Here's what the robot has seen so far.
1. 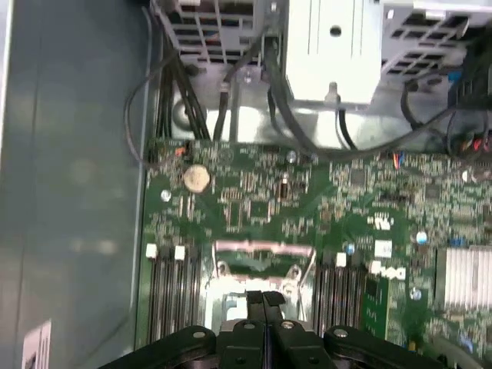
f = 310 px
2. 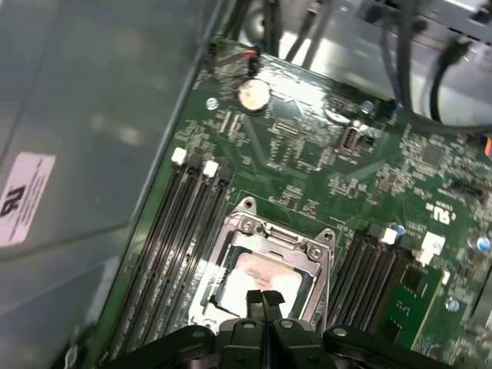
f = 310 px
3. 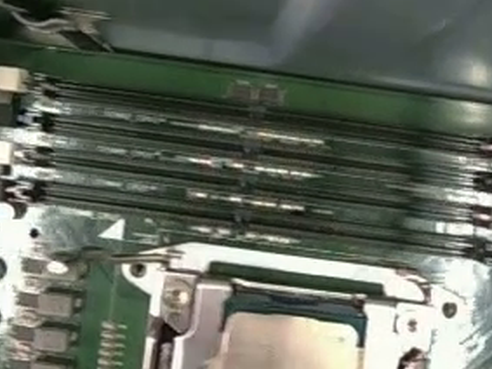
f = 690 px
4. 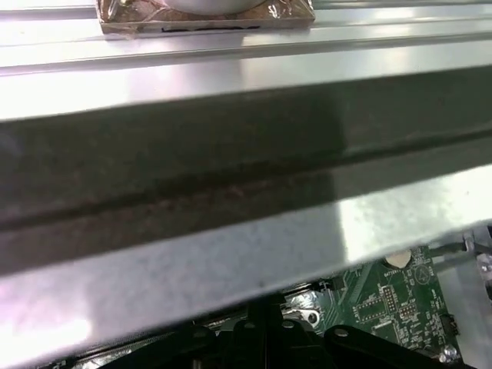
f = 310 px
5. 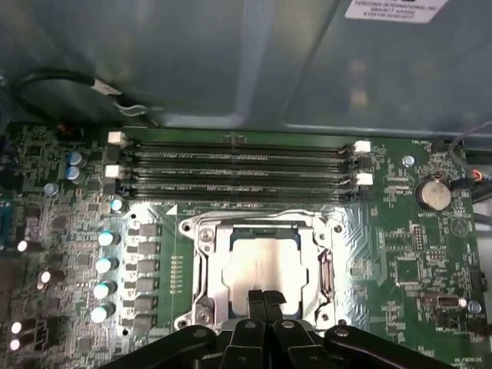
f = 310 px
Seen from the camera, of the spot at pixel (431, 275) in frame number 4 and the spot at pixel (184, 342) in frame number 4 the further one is the spot at pixel (431, 275) in frame number 4.
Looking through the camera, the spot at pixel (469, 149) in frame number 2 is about 19.8 centimetres away.
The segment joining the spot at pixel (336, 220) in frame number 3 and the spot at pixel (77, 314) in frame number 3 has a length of 8.2 centimetres.
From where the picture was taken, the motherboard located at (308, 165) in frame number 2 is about 19.9 centimetres away.
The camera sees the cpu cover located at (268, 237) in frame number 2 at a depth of 19.4 centimetres.
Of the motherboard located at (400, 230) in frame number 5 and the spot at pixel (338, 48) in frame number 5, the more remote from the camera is the motherboard located at (400, 230) in frame number 5.
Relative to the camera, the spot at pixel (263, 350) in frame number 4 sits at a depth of 9.1 centimetres.
